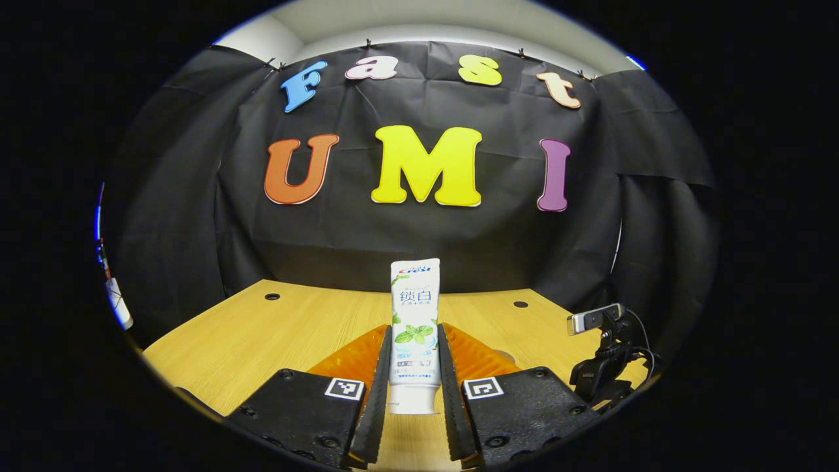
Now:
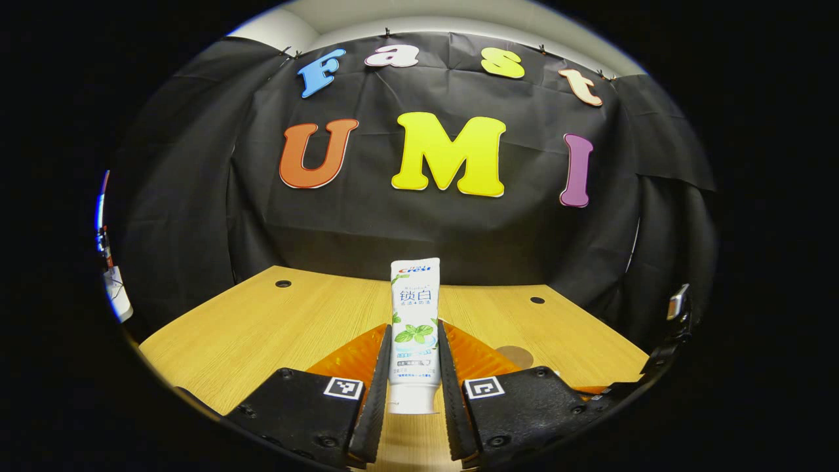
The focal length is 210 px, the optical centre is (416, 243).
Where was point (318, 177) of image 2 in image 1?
[302, 192]
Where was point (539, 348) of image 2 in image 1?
[521, 351]
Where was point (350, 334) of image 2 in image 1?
[336, 343]
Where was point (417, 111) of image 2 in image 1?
[394, 124]
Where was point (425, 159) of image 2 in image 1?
[403, 172]
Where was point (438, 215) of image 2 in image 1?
[417, 226]
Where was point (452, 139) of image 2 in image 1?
[429, 151]
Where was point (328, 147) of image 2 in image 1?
[310, 162]
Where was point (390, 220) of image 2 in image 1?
[372, 233]
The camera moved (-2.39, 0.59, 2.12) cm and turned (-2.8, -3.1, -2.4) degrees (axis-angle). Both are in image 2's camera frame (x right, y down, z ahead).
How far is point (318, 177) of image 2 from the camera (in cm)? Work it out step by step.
Same point in image 1: (302, 192)
Lens distortion: too large to triangulate
Depth ≈ 59.0 cm
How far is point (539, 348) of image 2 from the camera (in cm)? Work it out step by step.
Same point in image 1: (521, 351)
Lens distortion: too large to triangulate
Depth ≈ 34.0 cm
